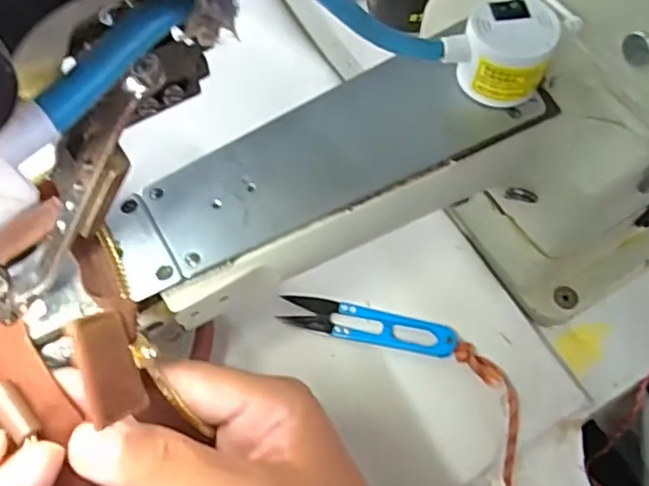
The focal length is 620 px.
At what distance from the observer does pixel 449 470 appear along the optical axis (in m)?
0.324

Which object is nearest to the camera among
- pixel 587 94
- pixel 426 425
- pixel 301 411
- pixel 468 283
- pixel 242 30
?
pixel 301 411

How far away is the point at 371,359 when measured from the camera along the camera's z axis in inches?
13.68

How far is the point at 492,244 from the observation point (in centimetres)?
39.0

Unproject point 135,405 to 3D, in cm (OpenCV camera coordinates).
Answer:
(-6.1, 5.3, 20.1)

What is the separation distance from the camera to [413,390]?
338mm

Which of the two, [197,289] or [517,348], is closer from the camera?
[197,289]

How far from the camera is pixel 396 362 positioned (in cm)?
34.6

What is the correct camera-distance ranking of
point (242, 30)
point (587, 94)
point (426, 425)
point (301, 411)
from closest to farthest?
point (301, 411) < point (587, 94) < point (426, 425) < point (242, 30)

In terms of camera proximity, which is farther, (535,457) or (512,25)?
(535,457)

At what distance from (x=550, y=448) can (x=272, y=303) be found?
18.2cm

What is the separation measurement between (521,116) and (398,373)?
15.7 cm

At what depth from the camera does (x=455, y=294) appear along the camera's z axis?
36.4 cm

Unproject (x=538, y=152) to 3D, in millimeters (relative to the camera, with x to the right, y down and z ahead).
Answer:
(99, -42, 282)

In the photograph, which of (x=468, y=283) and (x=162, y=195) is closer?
(x=162, y=195)

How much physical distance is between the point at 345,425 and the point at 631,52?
0.226 meters

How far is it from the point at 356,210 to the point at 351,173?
1.5 cm

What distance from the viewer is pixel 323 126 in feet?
0.828

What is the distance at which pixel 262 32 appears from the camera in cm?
44.2

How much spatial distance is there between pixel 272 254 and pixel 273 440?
0.230 ft

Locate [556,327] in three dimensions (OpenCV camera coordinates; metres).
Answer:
(0.148, 0.054, 0.388)

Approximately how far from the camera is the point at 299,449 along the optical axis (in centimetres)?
22.2

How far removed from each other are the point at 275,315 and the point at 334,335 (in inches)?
1.49
